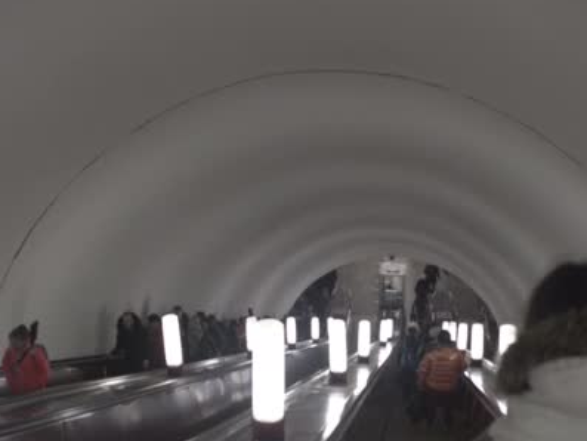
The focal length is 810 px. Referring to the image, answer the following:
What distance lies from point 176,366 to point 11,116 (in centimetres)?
488

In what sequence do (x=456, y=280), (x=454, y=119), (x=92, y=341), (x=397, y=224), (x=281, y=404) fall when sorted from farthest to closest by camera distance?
(x=456, y=280) → (x=397, y=224) → (x=92, y=341) → (x=454, y=119) → (x=281, y=404)

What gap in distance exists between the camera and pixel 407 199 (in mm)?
15754

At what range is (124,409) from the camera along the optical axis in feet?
26.2

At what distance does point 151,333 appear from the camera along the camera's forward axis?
1403 cm

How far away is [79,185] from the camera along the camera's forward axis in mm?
10346

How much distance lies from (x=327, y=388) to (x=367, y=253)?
1618 centimetres

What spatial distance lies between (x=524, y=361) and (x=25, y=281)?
946cm

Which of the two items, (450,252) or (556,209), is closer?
(556,209)

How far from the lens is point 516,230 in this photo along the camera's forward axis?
12652 millimetres

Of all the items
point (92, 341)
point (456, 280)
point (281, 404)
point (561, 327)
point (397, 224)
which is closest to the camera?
point (561, 327)

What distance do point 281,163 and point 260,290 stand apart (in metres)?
10.5

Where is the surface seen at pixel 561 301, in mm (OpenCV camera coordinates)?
(800, 241, 2416)

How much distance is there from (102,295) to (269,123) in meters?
4.81

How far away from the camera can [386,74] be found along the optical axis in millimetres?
8573

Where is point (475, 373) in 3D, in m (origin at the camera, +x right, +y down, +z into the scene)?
(3.48, 2.93, 15.48)

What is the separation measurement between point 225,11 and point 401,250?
64.8 feet

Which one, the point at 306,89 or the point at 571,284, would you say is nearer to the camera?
the point at 571,284

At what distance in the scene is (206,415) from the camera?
11299 mm

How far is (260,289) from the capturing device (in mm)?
22922

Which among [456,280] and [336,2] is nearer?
[336,2]

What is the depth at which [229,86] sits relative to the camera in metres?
9.02

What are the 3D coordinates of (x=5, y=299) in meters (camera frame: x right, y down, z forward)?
(-3.70, 1.02, 10.51)
